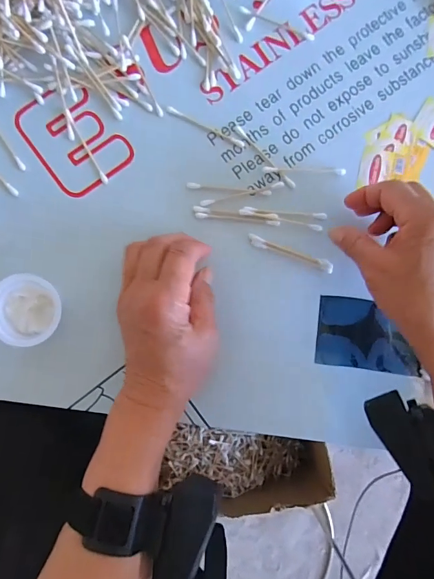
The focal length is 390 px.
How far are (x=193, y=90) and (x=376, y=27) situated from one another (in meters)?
0.178

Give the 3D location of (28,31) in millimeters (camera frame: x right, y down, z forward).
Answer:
(-148, -203, 305)

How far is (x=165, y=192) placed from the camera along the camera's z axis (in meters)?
0.336

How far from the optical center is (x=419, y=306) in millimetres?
252

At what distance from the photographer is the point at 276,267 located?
33.6cm

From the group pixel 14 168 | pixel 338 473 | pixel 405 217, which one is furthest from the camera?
pixel 338 473

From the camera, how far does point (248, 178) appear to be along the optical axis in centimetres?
34.1

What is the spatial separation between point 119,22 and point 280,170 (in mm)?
188

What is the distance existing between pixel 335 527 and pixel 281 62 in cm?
81.5

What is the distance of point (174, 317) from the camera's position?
258 mm

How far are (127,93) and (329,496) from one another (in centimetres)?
61.4

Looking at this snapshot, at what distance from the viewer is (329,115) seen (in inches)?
13.70

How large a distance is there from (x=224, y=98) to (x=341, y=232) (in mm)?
159

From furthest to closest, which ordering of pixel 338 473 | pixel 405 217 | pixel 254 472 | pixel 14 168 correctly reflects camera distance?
pixel 338 473, pixel 254 472, pixel 14 168, pixel 405 217

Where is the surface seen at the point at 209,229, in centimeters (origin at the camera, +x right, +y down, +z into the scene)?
(-0.6, -5.2, 33.4)

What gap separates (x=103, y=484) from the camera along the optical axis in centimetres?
25.5

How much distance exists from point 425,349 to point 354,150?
0.188 metres

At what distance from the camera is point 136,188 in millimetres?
336

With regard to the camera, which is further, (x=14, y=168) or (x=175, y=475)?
(x=175, y=475)

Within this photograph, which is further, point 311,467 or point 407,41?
point 311,467

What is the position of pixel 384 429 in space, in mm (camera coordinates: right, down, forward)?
(122, 102, 283)

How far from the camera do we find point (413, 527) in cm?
34.2

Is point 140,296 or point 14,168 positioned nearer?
point 140,296
